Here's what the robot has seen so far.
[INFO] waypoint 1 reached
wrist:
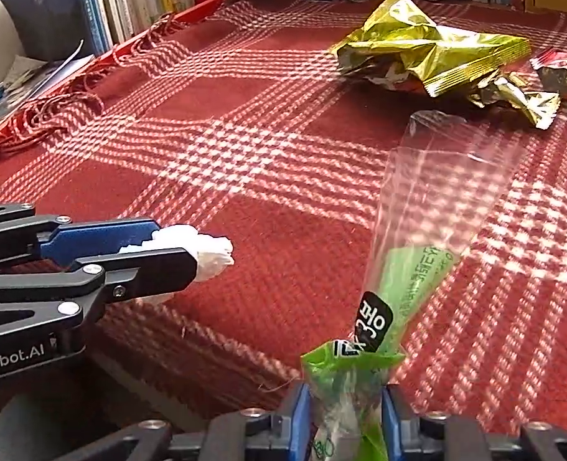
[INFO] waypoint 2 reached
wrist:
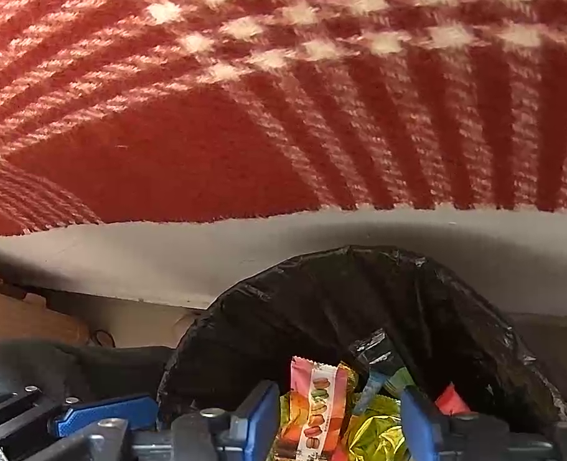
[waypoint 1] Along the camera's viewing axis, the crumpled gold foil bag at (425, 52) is 30.8 cm out.
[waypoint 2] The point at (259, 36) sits 8.5 cm from the camera.
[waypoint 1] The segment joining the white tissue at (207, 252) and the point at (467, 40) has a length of 25.8 cm.
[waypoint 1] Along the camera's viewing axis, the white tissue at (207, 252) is 20.5 cm out.
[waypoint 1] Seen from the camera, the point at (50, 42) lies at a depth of 64.0 cm.
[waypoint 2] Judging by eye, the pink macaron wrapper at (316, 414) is 30.8 cm from the camera.
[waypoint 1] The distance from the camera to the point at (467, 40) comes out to 31.7 cm.
